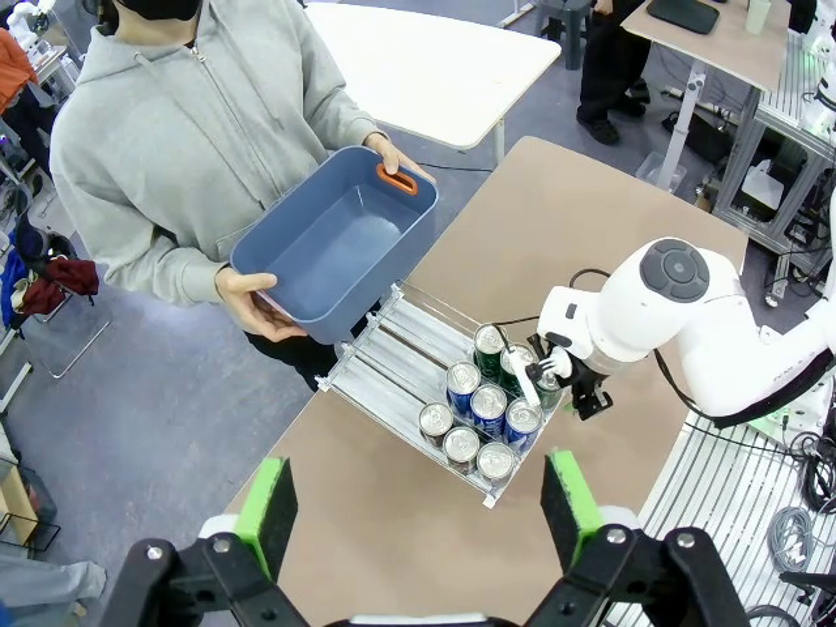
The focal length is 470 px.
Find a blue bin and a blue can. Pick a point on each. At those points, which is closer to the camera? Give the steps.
Blue bin: pixel (353, 229), depth ≈ 76.4 cm
Blue can: pixel (489, 401), depth ≈ 65.1 cm
Depths: 65.1 < 76.4
Answer: blue can
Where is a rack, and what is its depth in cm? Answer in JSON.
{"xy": [389, 371], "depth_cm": 84.4}
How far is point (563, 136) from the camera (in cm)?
231.4
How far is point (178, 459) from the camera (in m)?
1.75
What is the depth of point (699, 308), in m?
0.42
